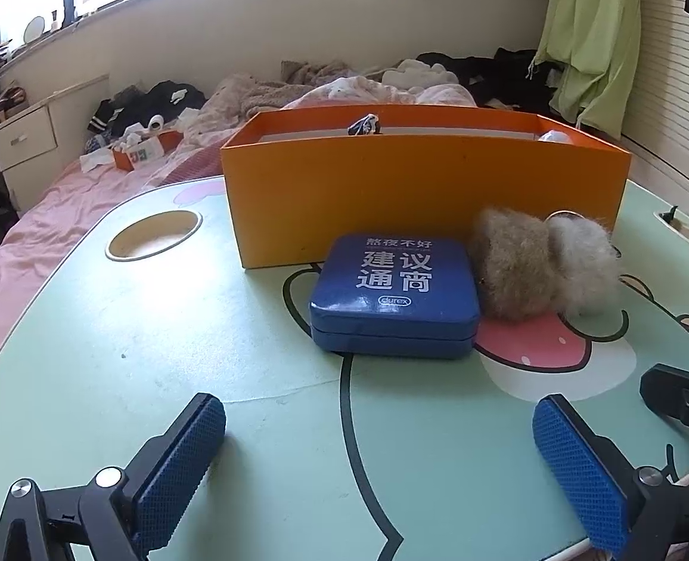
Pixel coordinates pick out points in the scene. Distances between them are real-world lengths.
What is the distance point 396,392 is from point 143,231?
0.246 meters

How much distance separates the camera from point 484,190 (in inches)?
7.22

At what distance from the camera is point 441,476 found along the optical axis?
4.16 inches

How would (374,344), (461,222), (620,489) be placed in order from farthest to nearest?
(461,222), (374,344), (620,489)

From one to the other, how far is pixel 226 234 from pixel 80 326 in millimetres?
119

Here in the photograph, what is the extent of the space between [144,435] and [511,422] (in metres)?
0.141

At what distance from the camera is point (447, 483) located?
104 mm

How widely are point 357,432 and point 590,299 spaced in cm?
12.7

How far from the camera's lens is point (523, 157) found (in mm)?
171

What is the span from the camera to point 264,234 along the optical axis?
0.645 ft

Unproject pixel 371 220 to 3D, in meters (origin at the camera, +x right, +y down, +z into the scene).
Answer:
(0.014, -0.032, 0.193)

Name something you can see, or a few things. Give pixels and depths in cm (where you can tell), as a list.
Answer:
- pink bed (9, 264)
- green lap table (140, 359): 15.2 cm
- orange box (427, 197): 18.6 cm
- blue tin (396, 299): 14.0 cm

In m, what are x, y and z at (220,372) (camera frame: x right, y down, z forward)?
(-0.053, 0.038, 0.145)

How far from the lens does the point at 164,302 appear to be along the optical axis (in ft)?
0.615

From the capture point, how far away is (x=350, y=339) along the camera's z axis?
0.467 feet

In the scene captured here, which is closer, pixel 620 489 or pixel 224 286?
pixel 620 489

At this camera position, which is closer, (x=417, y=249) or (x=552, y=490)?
(x=552, y=490)

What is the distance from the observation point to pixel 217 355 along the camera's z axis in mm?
154
